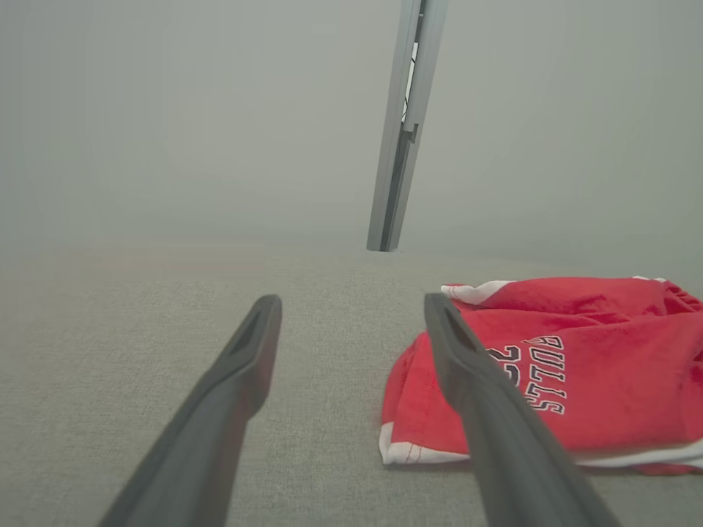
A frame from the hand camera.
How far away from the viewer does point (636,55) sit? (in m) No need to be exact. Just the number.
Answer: 0.64
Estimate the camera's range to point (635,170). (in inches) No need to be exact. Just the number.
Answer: 29
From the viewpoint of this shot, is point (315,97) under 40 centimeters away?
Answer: no
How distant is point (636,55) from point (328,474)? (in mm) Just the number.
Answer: 854
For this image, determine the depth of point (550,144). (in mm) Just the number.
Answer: 705
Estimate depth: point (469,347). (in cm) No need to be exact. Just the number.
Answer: 8
